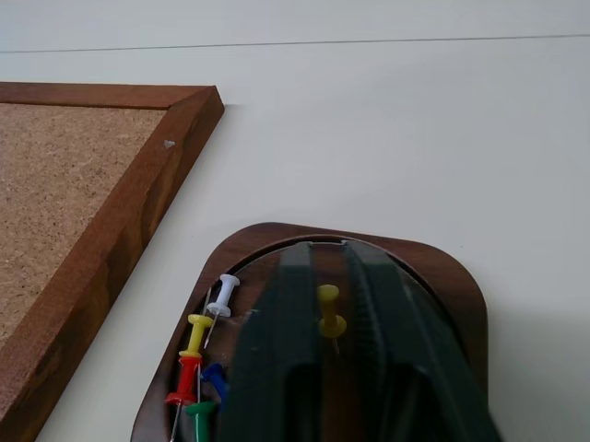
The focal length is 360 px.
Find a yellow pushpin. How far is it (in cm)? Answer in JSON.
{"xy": [330, 310], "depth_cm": 10.0}
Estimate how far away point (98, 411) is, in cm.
12.2
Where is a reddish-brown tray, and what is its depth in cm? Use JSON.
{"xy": [443, 266], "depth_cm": 11.7}
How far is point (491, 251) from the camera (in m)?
0.129
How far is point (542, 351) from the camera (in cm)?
10.9
